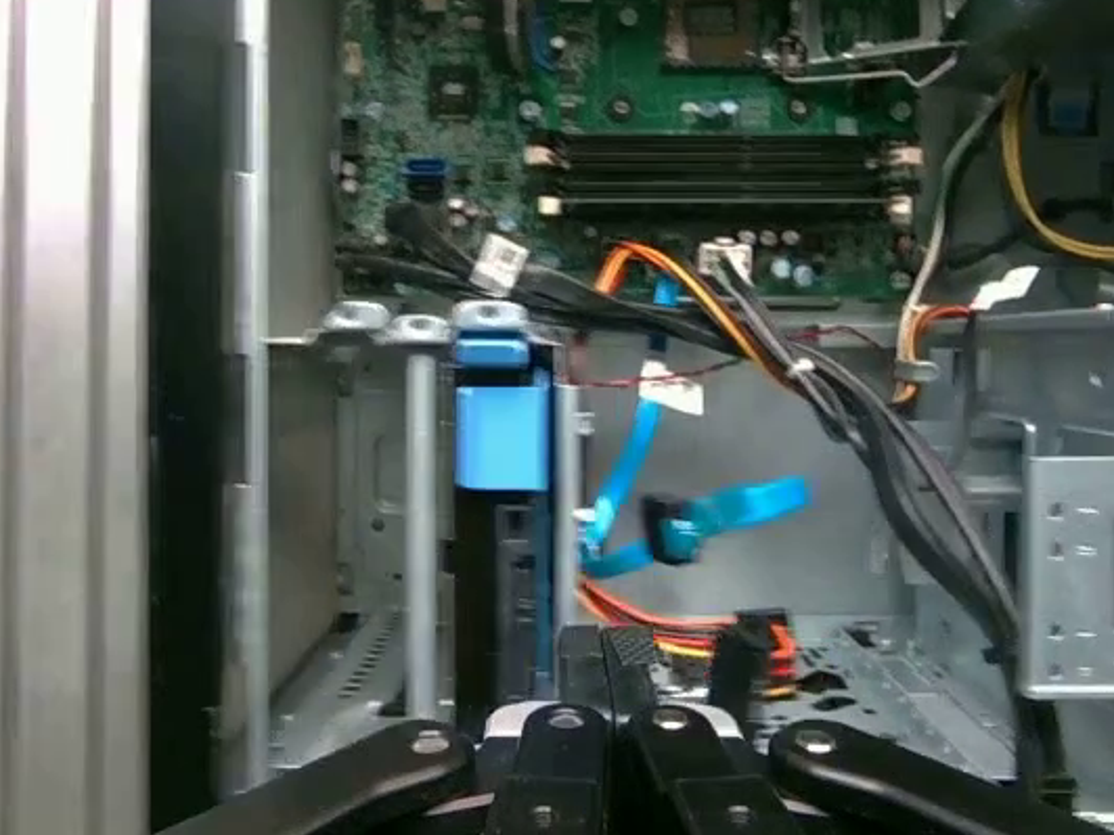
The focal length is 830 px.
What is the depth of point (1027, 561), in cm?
20.6
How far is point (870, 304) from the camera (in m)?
0.353
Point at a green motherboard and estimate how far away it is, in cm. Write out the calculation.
Location: (597, 24)
Edge pixels: (342, 52), (891, 68)
Apparent size = sqrt((891 - 342)^2 + (68 - 52)^2) = 549 px
Real size ≈ 22.7 cm
Depth = focal length * real size / apparent size = 830 * 22.7 / 549 = 34.3 cm
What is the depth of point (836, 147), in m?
0.344
